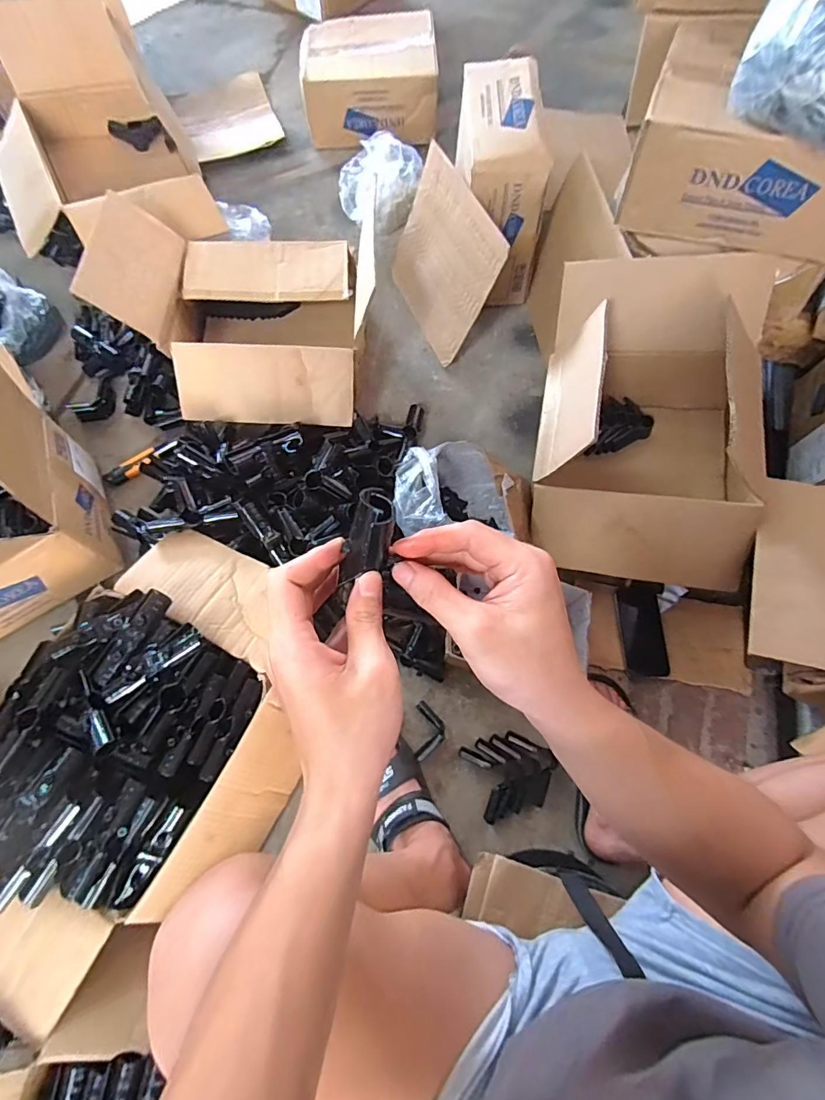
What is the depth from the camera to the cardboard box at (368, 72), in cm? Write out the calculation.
Edges: (298, 74), (439, 74)
Physical size across the view ≈ 35.4 cm
Apparent size = 439 − 298 = 141 px
Focal length ≈ 470 px
Distance = focal length × physical size ÷ apparent size = 470 × 35.4 ÷ 141 = 118.0 cm
